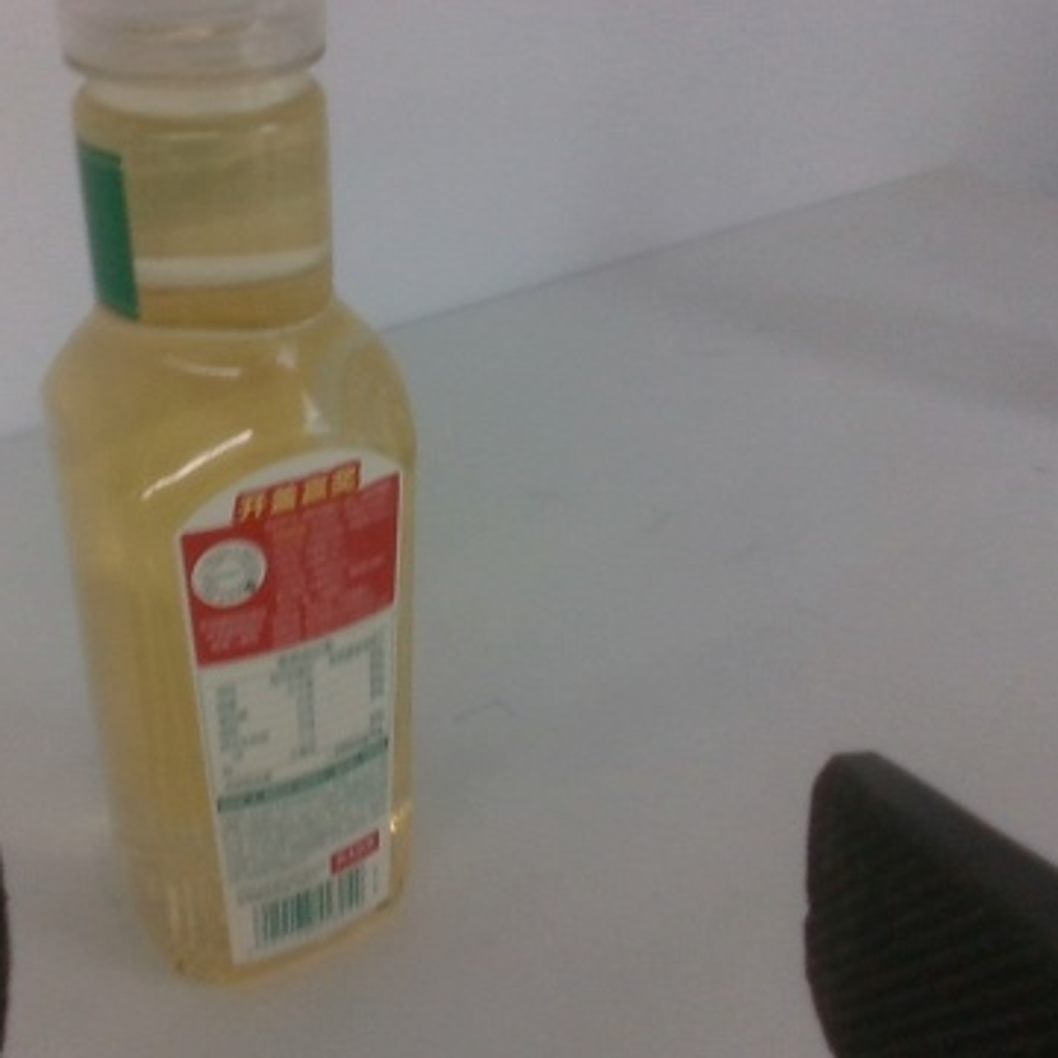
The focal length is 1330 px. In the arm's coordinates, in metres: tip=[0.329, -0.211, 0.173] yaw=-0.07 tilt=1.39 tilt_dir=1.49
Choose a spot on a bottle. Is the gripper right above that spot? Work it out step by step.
Bottle: at (239, 589)
Where the gripper would land: below the image
Gap right in the image ≈ -0.026 m
Gap up in the image ≈ 0.107 m
Image right, in the arm's axes = (cos(yaw), sin(yaw)) = (cos(-0.07), sin(-0.07)) = (0.998, -0.070)
Image up, in the arm's axes = (-sin(yaw), cos(yaw)) = (0.070, 0.998)
Move = gap right · image right + gap up · image up = -0.026 · (0.998, -0.070) + 0.107 · (0.070, 0.998) = (-0.018, 0.109) m
New position = tip + move = (0.329, -0.211) + (-0.018, 0.109) = (0.311, -0.102) m
Distance to move = √((-0.018)² + 0.109²) = 0.110 m
Lined up (within 0.02 m)? 0.110 ≥ 0.02, so no
